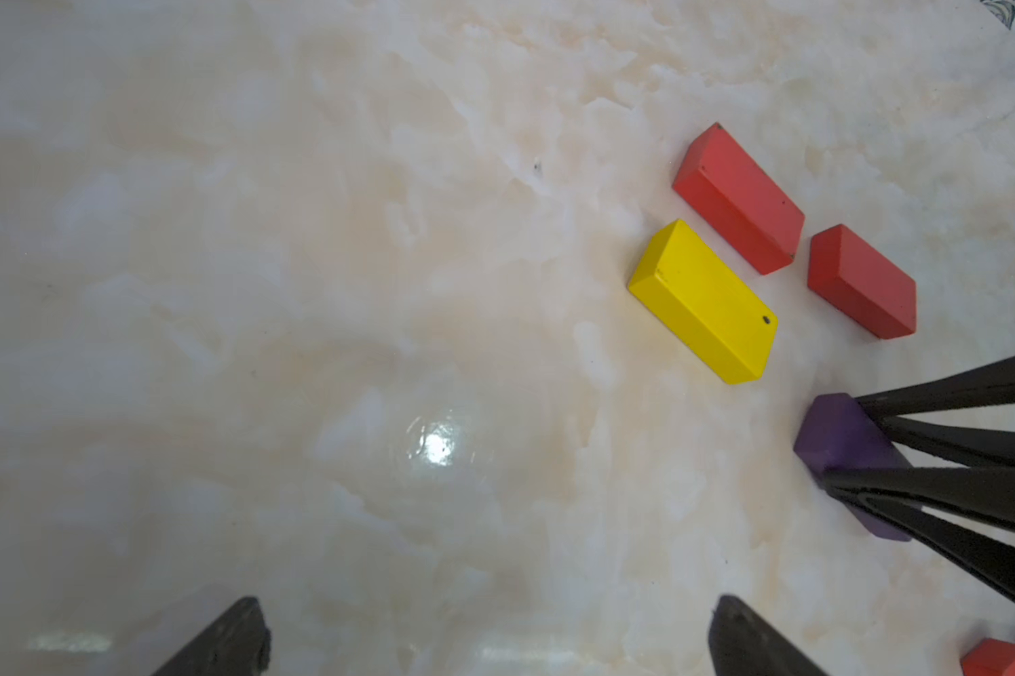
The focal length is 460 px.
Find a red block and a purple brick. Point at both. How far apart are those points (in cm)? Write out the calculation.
Red block: at (725, 186), depth: about 18.9 cm
Purple brick: at (838, 440), depth: about 18.7 cm
Offset across the image: about 10.8 cm
Depth offset = 18.9 - 18.7 = 0.2 cm
Straight-line distance = sqrt(offset across the image^2 + depth offset^2) = sqrt(10.8^2 + 0.2^2) = 10.8 cm
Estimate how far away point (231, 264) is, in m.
0.124
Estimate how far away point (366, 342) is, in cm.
13.4
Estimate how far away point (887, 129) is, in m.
0.285
